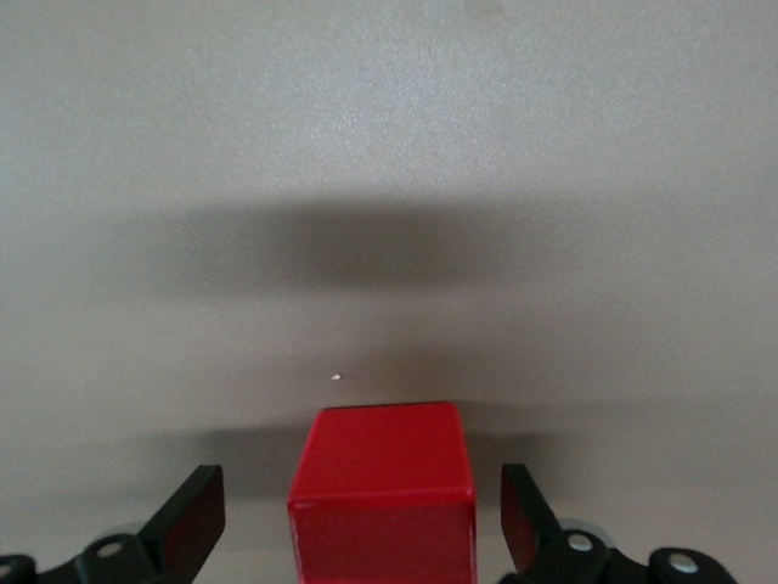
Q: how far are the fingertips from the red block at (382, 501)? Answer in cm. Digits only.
4.1
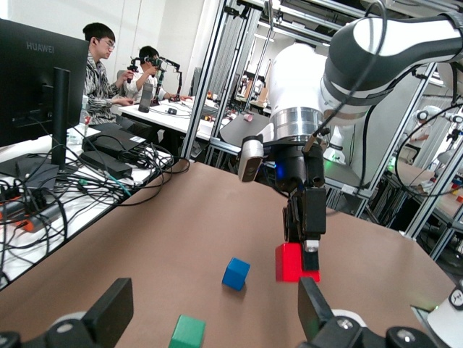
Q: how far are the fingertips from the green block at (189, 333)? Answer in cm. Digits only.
36.8
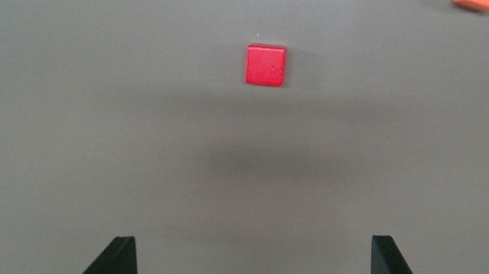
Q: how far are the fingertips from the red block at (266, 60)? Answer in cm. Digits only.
36.4
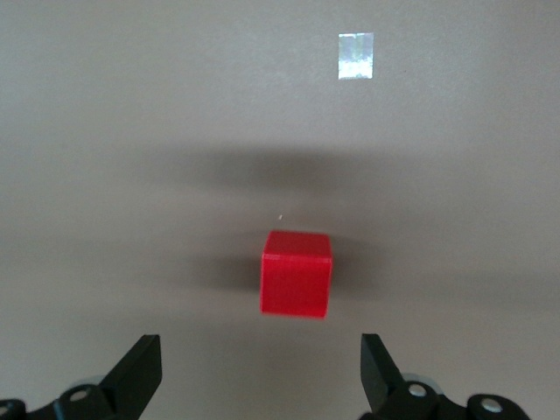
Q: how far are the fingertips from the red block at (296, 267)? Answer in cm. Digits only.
8.0
